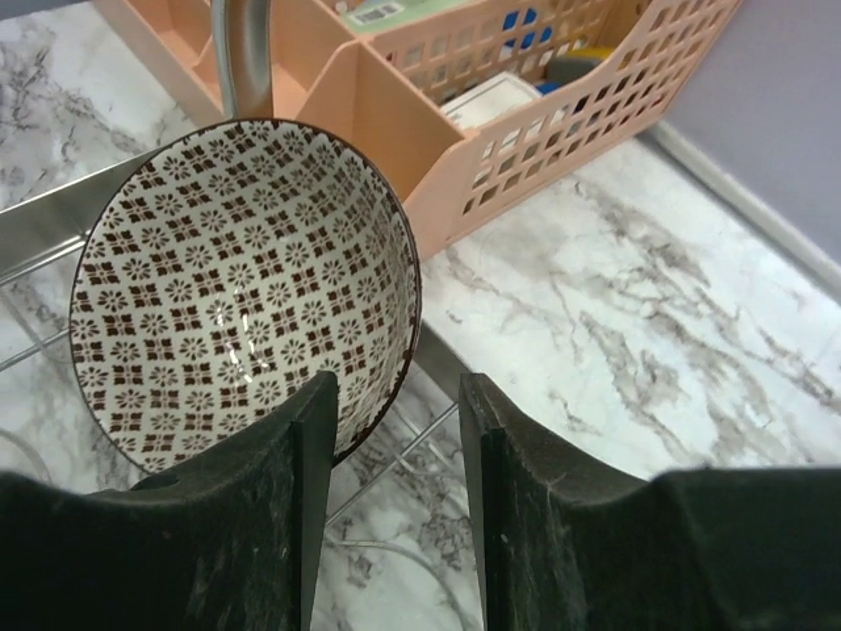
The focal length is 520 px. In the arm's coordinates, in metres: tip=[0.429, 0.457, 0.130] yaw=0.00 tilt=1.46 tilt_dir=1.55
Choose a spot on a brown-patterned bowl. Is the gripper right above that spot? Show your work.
Brown-patterned bowl: pixel (250, 263)
Where the gripper would land: (367, 482)
Offset right in the picture ≈ -0.055 m
Offset up in the picture ≈ 0.062 m
Picture right, in the arm's axes = (cos(yaw), sin(yaw)) = (cos(0.00), sin(0.00)) = (1.000, 0.000)
Picture up, in the arm's axes = (-sin(yaw), cos(yaw)) = (0.000, 1.000)
Move = offset right × picture right + offset up × picture up = -0.055 × (1.000, 0.000) + 0.062 × (0.000, 1.000) = (-0.055, 0.062) m
New position = tip + move = (0.429, 0.457) + (-0.055, 0.062) = (0.374, 0.519) m
Length of the move = √((-0.055)² + 0.062²) = 0.083 m
Lined up (within 0.02 m)? 0.083 ≥ 0.02, so no
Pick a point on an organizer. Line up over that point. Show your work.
Organizer: pixel (375, 91)
Where the gripper would land: (367, 482)
Offset right in the picture ≈ -0.011 m
Offset up in the picture ≈ 0.177 m
Picture right, in the arm's axes = (cos(yaw), sin(yaw)) = (cos(0.00), sin(0.00)) = (1.000, 0.000)
Picture up, in the arm's axes = (-sin(yaw), cos(yaw)) = (0.000, 1.000)
Move = offset right × picture right + offset up × picture up = -0.011 × (1.000, 0.000) + 0.177 × (0.000, 1.000) = (-0.011, 0.177) m
New position = tip + move = (0.429, 0.457) + (-0.011, 0.177) = (0.418, 0.634) m
Length of the move = √((-0.011)² + 0.177²) = 0.177 m
Lined up to begin with (within 0.02 m)? 0.177 ≥ 0.02, so no
